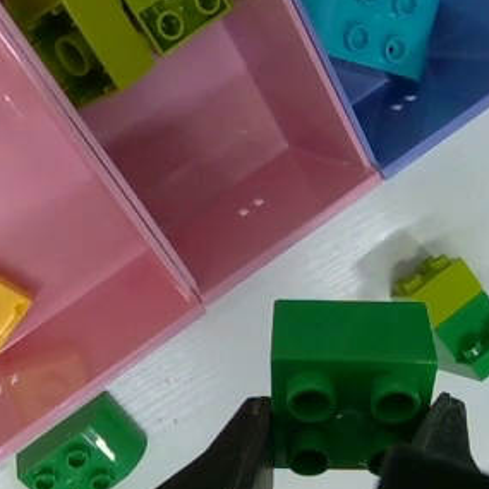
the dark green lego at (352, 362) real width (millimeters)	31
